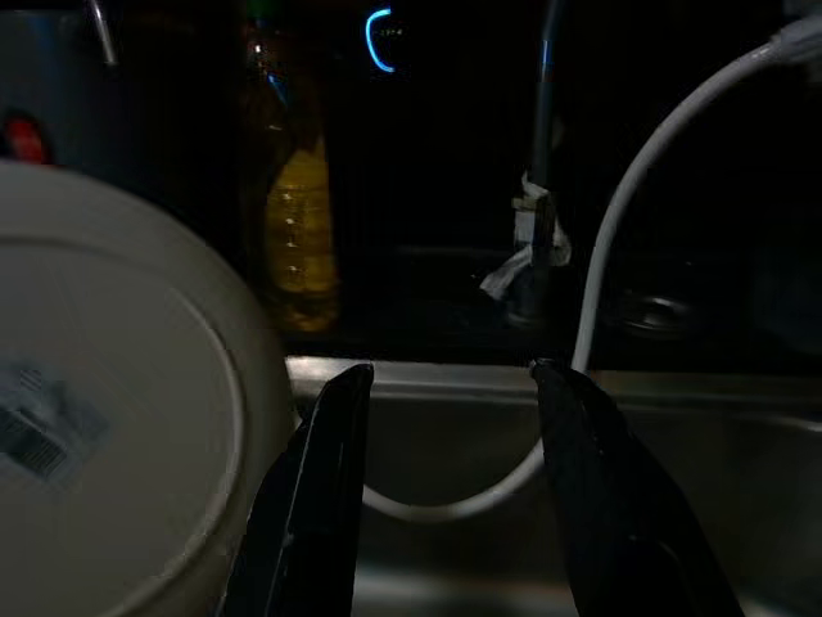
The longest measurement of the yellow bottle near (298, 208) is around fifteen centimetres.
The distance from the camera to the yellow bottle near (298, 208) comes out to forty-four centimetres.
